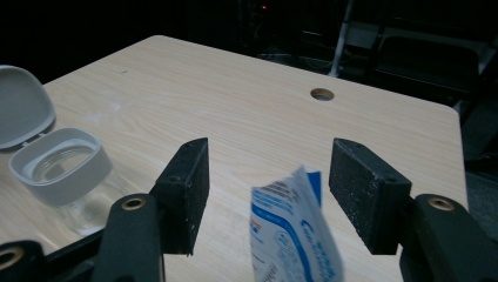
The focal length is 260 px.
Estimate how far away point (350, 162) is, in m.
0.09
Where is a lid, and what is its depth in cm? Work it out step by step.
Location: (26, 108)
Edge pixels: (27, 72), (27, 139)
Span in pixels = 139 - 72 = 67 px
Real span ~ 7.2 cm
Distance from the camera = focal length * real span / span in pixels = 260 * 7.2 / 67 = 27.9 cm
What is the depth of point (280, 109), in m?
0.49
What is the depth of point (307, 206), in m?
0.13
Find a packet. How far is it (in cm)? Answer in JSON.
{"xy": [295, 252], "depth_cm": 14.8}
